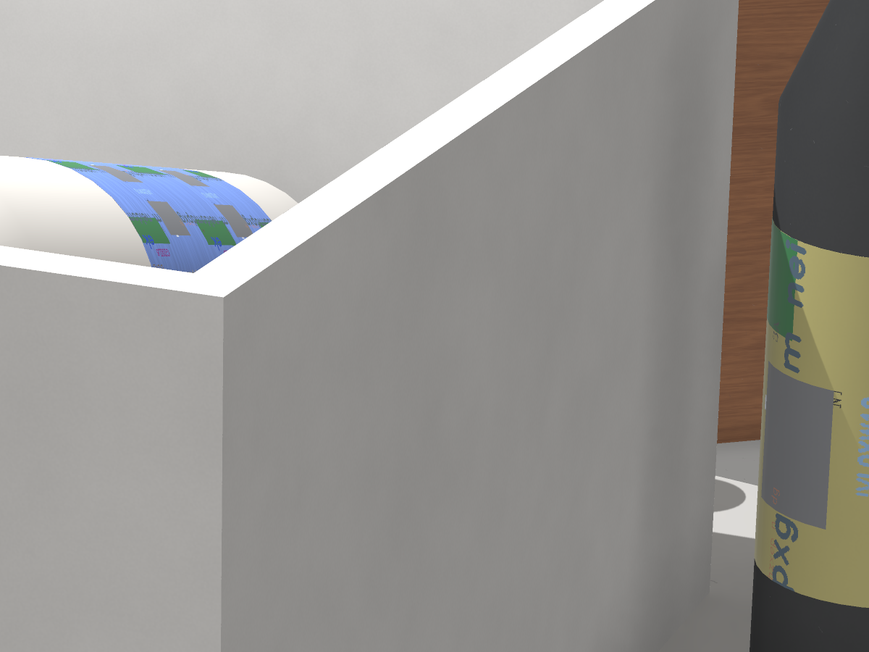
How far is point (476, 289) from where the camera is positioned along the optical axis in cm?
104.9

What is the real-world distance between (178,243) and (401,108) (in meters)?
0.150

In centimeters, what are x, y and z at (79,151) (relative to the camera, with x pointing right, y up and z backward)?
(-11.9, 5.9, -133.4)

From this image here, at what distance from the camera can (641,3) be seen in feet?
3.806

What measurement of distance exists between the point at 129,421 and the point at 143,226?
24.2cm

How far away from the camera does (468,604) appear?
1078 mm

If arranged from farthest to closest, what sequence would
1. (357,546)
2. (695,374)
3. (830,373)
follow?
1. (695,374)
2. (830,373)
3. (357,546)

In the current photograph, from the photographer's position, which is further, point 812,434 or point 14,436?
point 812,434

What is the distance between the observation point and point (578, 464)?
3.789 feet

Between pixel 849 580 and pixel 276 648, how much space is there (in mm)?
297

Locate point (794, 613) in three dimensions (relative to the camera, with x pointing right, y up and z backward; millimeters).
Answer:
(110, -88, -1209)

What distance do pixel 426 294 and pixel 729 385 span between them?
10.484 ft

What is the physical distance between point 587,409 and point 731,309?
3.021m

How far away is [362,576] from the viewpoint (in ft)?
3.268

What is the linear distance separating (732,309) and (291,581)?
323.5 centimetres

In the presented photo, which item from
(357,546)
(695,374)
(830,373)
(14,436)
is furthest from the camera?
(695,374)

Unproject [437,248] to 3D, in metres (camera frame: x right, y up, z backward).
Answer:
(0.001, 0.020, -1.016)

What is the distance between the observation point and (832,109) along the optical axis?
45.67 inches

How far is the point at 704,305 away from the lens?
1258 millimetres

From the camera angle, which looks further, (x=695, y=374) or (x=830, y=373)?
(x=695, y=374)

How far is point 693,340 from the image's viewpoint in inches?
49.30

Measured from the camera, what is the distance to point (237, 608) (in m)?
0.920

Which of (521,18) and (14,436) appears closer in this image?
(14,436)
